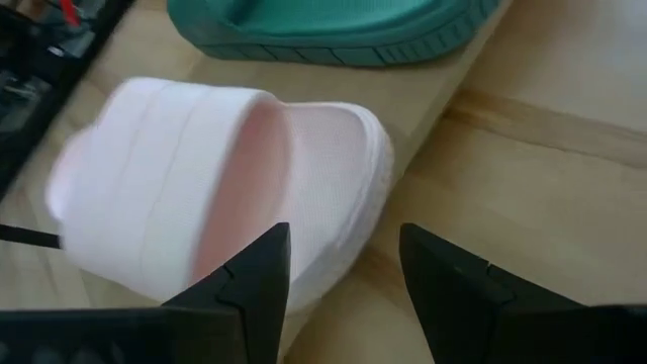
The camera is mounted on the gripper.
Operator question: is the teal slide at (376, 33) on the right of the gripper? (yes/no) Yes
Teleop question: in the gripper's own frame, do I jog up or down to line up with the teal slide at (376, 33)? Up
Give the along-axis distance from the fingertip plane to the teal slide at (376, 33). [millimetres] 50 millimetres
